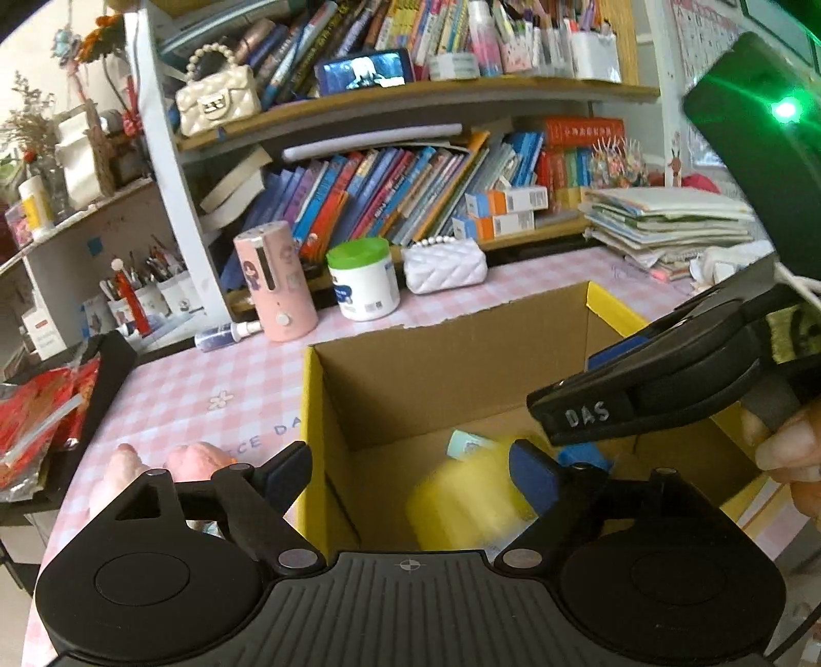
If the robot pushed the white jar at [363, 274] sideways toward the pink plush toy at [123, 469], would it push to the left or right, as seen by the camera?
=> Left
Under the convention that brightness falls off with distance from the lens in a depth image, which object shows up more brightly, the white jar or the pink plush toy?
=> The pink plush toy
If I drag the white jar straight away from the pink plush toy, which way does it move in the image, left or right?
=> Right
